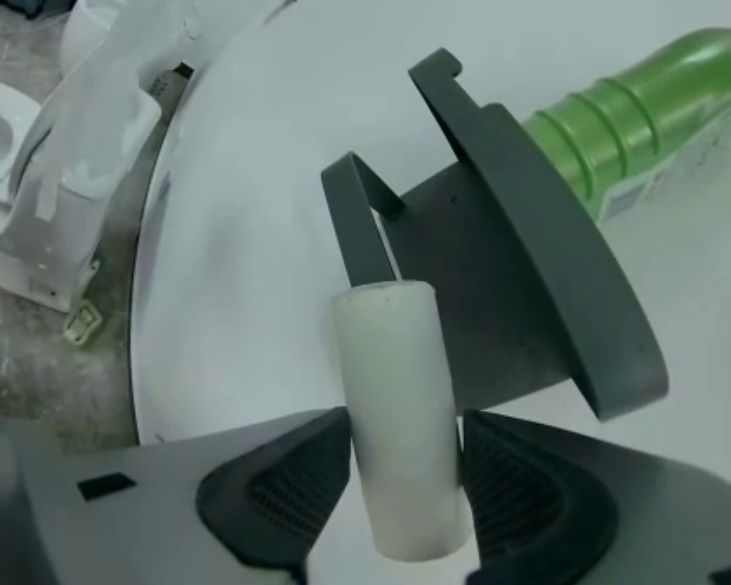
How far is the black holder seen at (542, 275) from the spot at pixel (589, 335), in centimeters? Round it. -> 2 centimeters
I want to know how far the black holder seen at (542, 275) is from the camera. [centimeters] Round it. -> 6 centimeters
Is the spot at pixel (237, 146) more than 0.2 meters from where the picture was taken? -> yep
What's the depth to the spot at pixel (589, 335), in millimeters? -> 53 millimeters
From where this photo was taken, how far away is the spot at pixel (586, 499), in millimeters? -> 34 millimeters
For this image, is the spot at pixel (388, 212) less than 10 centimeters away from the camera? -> nope
